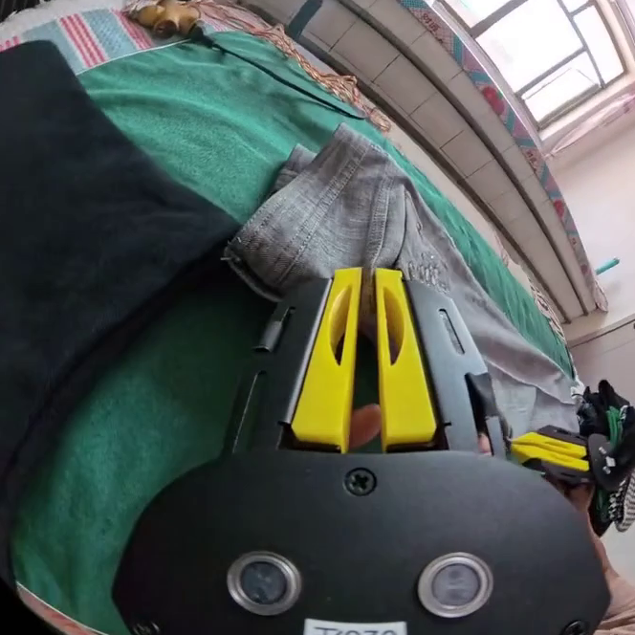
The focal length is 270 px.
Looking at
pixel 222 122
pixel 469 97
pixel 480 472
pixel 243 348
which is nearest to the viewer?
pixel 480 472

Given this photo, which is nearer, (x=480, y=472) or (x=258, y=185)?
(x=480, y=472)

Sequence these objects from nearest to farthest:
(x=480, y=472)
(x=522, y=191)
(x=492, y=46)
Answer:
(x=480, y=472) → (x=522, y=191) → (x=492, y=46)

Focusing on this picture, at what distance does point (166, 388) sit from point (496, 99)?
4.867ft

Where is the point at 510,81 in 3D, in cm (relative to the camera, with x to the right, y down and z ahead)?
(226.6, -285.2, 186.4)

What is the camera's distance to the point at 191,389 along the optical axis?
18.9 cm

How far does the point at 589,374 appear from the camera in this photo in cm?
175.9

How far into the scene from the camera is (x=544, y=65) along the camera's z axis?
146.1cm

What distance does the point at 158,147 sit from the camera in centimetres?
22.5

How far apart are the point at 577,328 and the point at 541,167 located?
2.09 meters

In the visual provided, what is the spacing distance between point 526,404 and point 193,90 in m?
0.79

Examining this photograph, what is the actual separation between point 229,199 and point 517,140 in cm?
144.7

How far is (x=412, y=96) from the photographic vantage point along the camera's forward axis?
908mm

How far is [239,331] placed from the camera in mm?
218

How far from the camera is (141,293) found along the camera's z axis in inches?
6.23

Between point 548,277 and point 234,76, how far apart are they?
243.8 cm

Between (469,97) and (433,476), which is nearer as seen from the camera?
(433,476)

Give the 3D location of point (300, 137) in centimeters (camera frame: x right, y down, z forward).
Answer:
(-3.7, -28.4, 37.1)

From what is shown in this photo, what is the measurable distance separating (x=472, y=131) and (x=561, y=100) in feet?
9.81

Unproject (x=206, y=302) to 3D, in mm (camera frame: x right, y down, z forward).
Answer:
(-89, -10, 207)

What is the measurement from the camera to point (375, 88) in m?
0.93

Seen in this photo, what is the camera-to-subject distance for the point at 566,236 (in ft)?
4.16

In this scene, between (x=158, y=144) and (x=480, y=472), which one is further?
(x=158, y=144)
